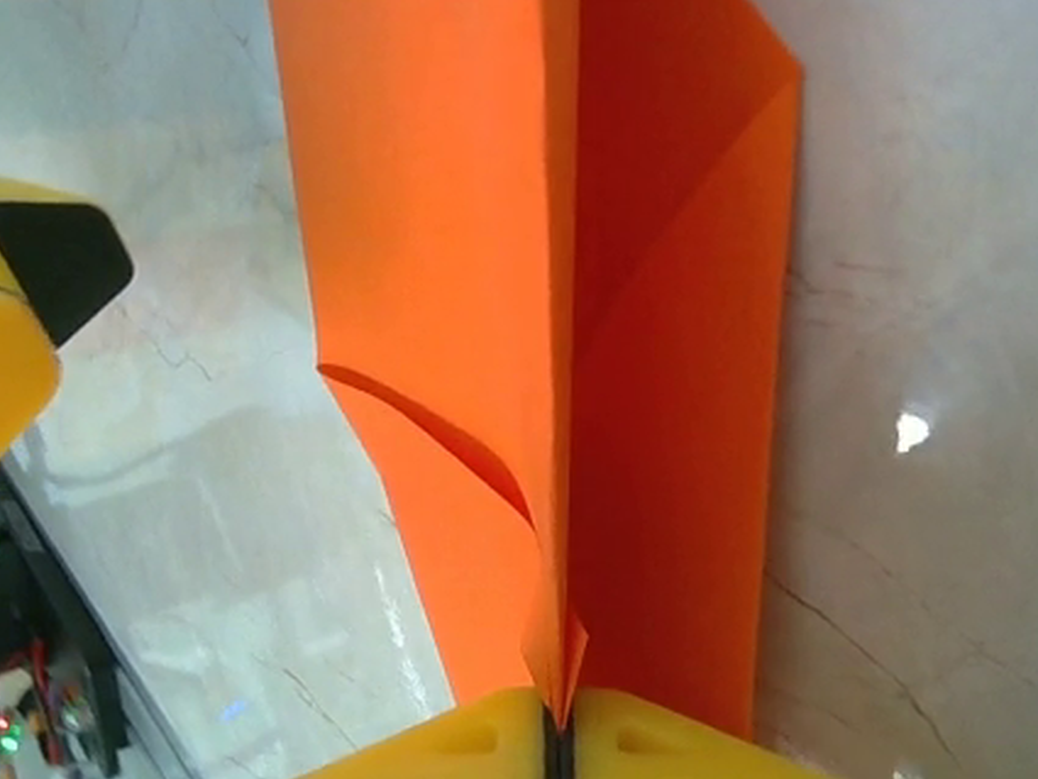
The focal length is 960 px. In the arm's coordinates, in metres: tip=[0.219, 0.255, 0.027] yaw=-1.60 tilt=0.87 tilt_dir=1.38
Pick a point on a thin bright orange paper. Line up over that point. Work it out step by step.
Thin bright orange paper: at (543, 103)
Where the gripper would land: (650, 685)
Offset right in the image ≈ -0.019 m
Offset up in the image ≈ 0.057 m
Image right, in the arm's axes = (cos(yaw), sin(yaw)) = (cos(-1.60), sin(-1.60)) = (-0.029, -1.000)
Image up, in the arm's axes = (-sin(yaw), cos(yaw)) = (1.000, -0.029)
Move = offset right × image right + offset up × image up = -0.019 × (-0.029, -1.000) + 0.057 × (1.000, -0.029) = (0.058, 0.017) m
Target = tip + move = (0.219, 0.255) + (0.058, 0.017) = (0.277, 0.272) m
Distance to move = √(0.058² + 0.017²) = 0.060 m
Lined up to begin with (within 0.02 m)? 0.060 ≥ 0.02, so no
